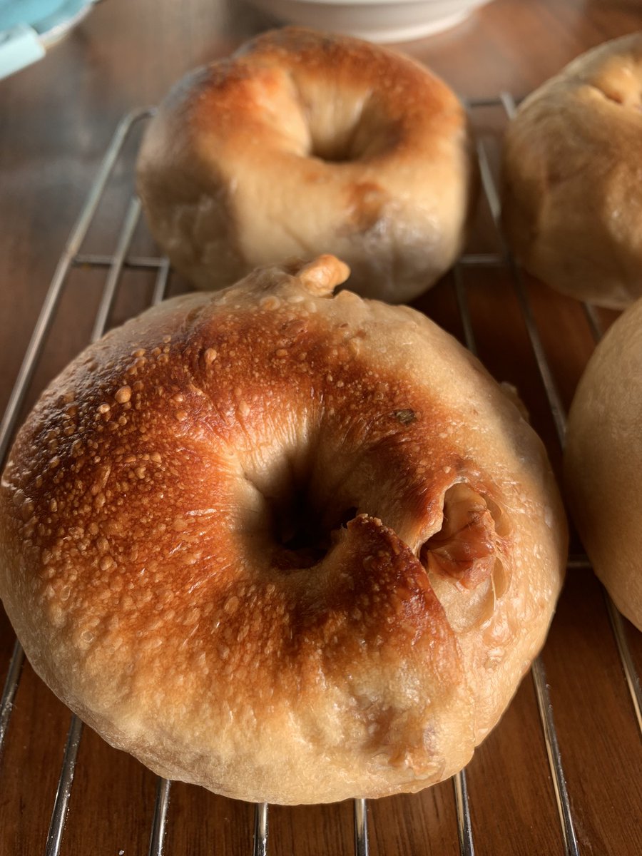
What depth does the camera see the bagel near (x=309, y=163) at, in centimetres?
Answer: ~31.0 cm.
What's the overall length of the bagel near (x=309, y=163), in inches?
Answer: ~3.9 in.
